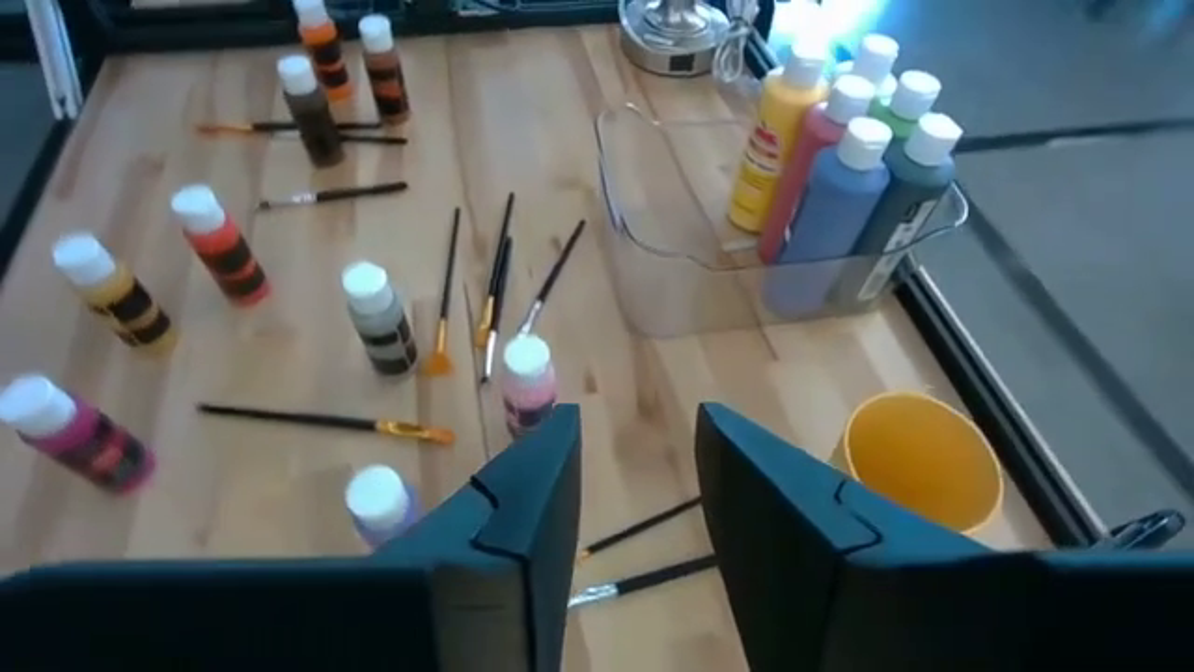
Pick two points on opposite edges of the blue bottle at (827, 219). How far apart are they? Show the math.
True size ≈ 15.7 cm
Opposite edges: (782, 316), (875, 120)
Apparent size = √((875 - 782)² + (316 - 120)²) = 217 px
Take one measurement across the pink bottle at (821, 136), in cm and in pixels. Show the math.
True size ≈ 15.4 cm
Opposite edges: (759, 240), (857, 77)
Apparent size = √((857 - 759)² + (240 - 77)²) = 190 px
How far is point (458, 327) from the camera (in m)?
0.48
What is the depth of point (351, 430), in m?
0.42
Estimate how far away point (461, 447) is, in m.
0.42
